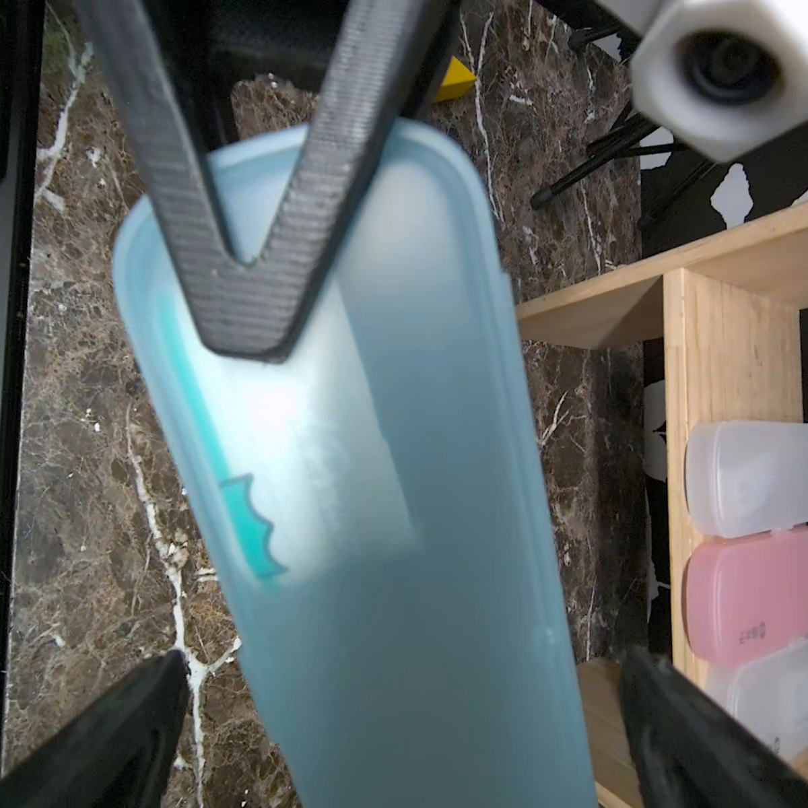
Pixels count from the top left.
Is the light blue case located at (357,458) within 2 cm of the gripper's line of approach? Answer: No
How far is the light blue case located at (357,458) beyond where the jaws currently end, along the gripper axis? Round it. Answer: Approximately 2 cm
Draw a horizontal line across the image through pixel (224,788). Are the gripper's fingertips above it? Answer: Yes
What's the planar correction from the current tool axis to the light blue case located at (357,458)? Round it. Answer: 1 cm to the left, 4 cm up
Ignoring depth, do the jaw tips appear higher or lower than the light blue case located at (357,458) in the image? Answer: Lower
